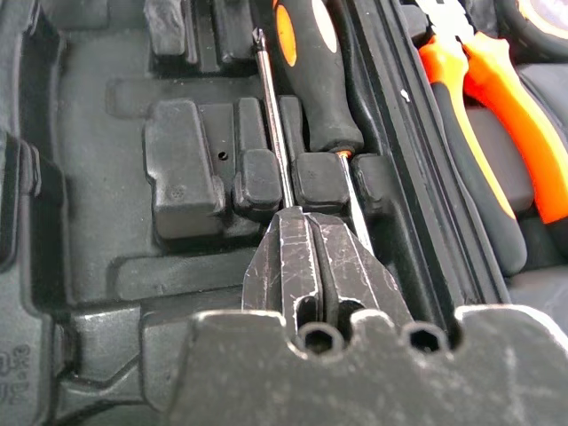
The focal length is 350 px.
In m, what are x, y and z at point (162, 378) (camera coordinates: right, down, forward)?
(-0.032, 0.045, 0.094)

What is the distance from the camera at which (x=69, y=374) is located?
92 millimetres

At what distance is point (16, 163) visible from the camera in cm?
10.4

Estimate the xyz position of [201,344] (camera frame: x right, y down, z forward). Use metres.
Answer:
(-0.011, 0.018, 0.047)

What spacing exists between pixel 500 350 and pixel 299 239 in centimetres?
4.1

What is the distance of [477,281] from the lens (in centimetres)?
11.0

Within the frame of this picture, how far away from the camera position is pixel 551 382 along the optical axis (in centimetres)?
4.1

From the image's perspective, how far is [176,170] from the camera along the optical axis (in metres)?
0.11

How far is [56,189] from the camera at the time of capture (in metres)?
0.11

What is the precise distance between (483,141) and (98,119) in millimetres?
151

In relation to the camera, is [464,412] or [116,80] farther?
[116,80]

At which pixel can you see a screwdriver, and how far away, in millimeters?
[271, 114], 130 millimeters

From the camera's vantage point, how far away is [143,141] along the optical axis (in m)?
0.12

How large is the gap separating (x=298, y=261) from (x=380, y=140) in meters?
0.08

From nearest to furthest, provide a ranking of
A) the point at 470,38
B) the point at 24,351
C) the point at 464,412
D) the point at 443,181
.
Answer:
1. the point at 464,412
2. the point at 24,351
3. the point at 443,181
4. the point at 470,38

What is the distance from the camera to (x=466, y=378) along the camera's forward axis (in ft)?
0.14

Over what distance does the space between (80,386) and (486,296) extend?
0.391ft

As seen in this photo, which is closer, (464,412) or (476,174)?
(464,412)
